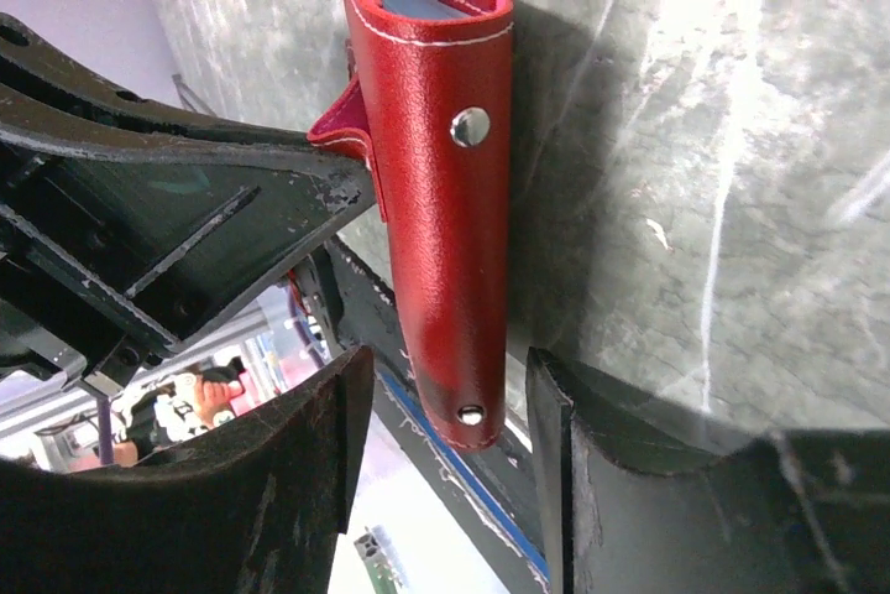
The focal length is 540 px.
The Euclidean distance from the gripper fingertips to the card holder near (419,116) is 7.5 cm.
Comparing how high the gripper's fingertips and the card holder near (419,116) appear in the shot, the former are lower.
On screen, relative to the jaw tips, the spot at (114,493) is lower.
